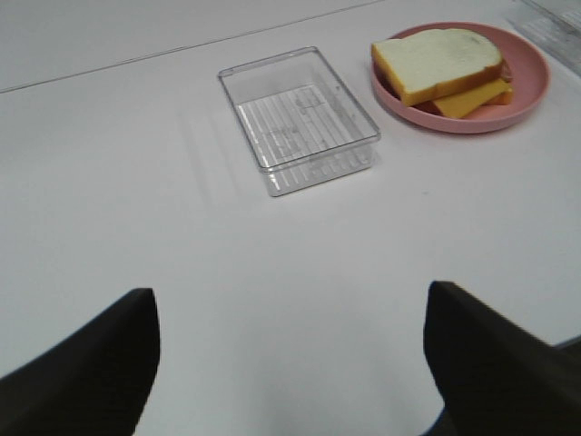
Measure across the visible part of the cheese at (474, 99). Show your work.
True size ≈ 9.3 cm
Edge pixels: (439, 111), (510, 88)
Size in pixels = √((510 − 439)² + (111 − 88)²) = 75 px
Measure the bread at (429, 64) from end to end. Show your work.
True size ≈ 13.2 cm
Edge pixels: (386, 75), (497, 48)
Size in pixels = √((497 − 386)² + (75 − 48)²) = 114 px
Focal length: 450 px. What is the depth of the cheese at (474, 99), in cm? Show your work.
Distance from the camera = focal length × true size ÷ size in pixels = 450 × 9.3 ÷ 75 = 55.8 cm
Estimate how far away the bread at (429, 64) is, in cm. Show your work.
Distance from the camera = focal length × true size ÷ size in pixels = 450 × 13.2 ÷ 114 = 52.1 cm
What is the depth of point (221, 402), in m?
0.34
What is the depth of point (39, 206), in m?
0.49
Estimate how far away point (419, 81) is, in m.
0.51
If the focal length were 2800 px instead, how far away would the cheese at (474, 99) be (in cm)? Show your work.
Distance from the camera = focal length × true size ÷ size in pixels = 2800 × 9.3 ÷ 75 = 347.2 cm
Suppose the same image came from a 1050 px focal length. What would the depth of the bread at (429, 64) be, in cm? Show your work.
Distance from the camera = focal length × true size ÷ size in pixels = 1050 × 13.2 ÷ 114 = 121.6 cm
